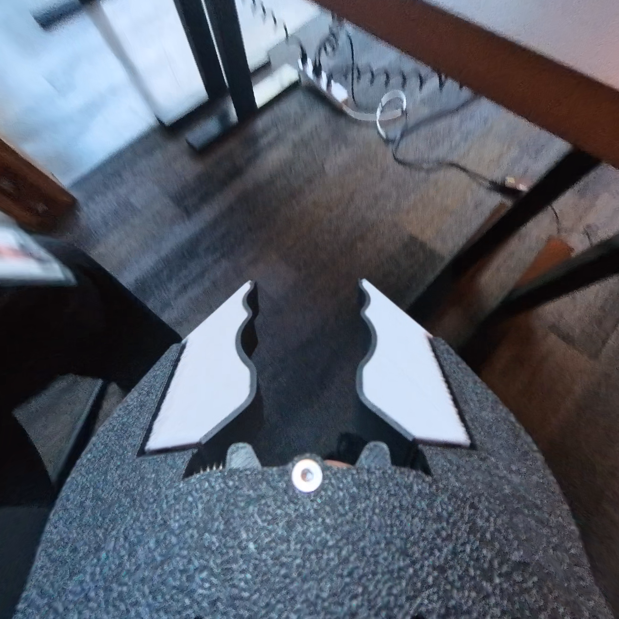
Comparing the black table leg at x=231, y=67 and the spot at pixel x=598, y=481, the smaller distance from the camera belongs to the spot at pixel x=598, y=481.
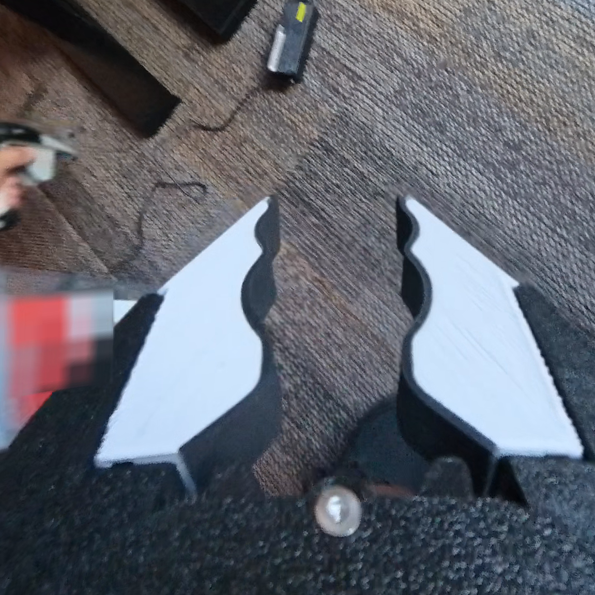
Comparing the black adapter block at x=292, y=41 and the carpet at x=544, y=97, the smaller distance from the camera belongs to the carpet.
